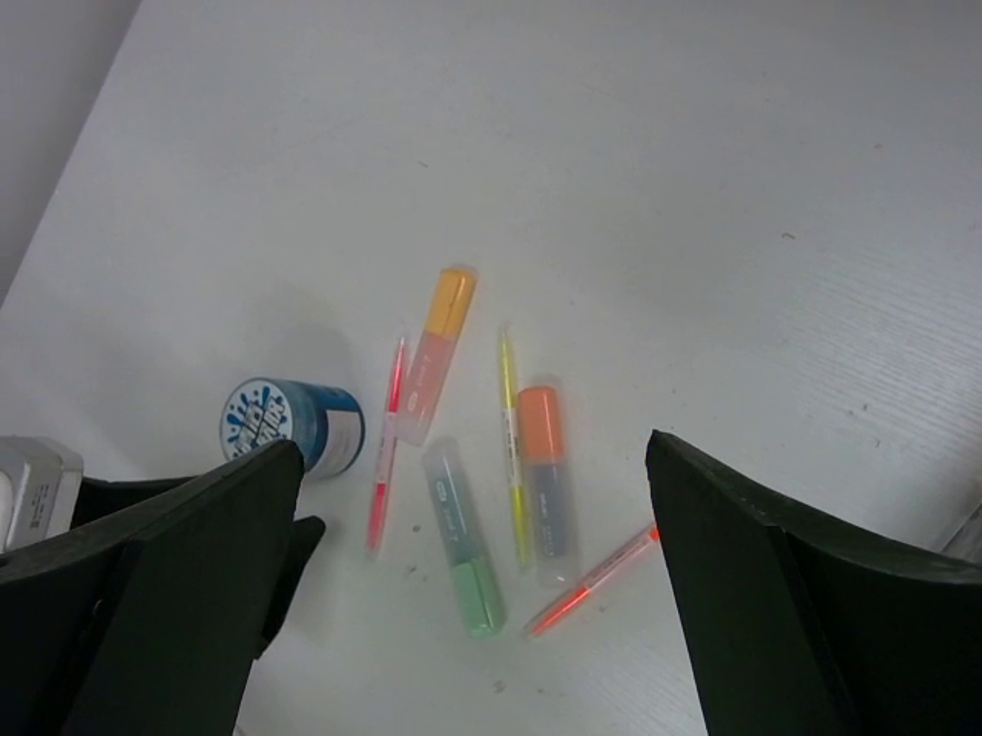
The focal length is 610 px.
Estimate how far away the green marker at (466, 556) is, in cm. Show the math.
Real size ~ 12.2 cm
Edges: (432, 443), (490, 635)
Size in the image = sqrt((490 - 432)**2 + (635 - 443)**2) = 201 px
Depth = focal length * real size / size in the image = 610 * 12.2 / 201 = 37.0 cm
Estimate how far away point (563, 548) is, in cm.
35.1
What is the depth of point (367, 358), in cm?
43.0
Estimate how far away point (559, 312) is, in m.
0.377
